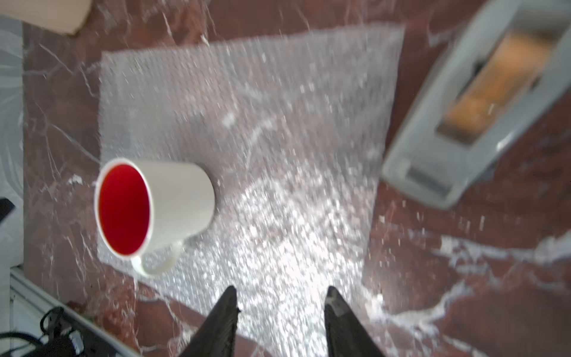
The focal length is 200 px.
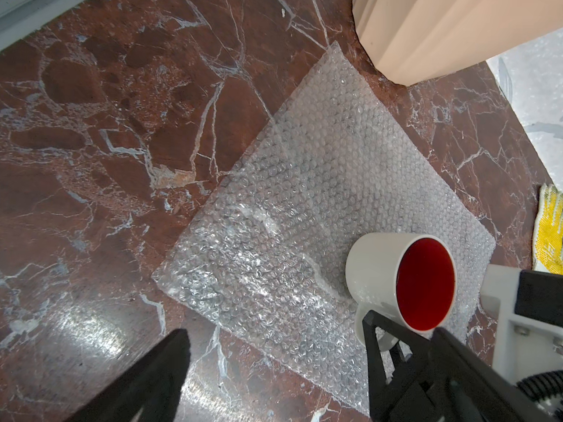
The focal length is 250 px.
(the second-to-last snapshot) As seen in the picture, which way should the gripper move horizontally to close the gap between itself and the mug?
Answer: Left.
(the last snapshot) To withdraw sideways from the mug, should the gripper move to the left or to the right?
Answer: Left.
